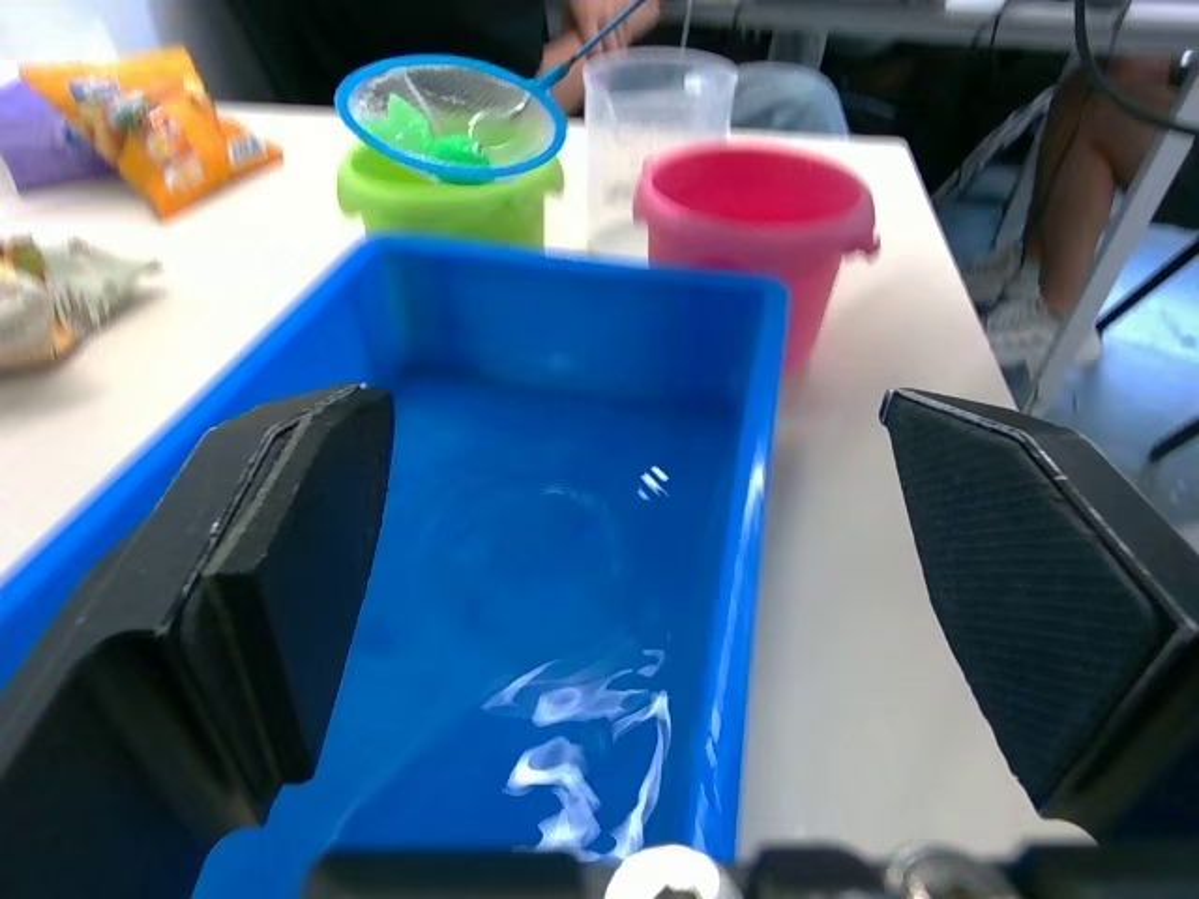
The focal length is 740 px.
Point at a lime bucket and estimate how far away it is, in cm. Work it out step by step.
Pixel: (394, 197)
Edge pixels: (337, 188), (544, 204)
Span in the image = √((544 - 337)² + (204 - 188)²) = 208 px
Actual span ≈ 10.9 cm
Distance = focal length × actual span / span in the image = 740 × 10.9 / 208 = 38.8 cm
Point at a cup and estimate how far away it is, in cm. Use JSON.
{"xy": [660, 111], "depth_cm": 47.0}
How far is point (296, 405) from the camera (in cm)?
7.7
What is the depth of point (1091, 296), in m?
1.196
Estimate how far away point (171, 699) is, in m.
0.057
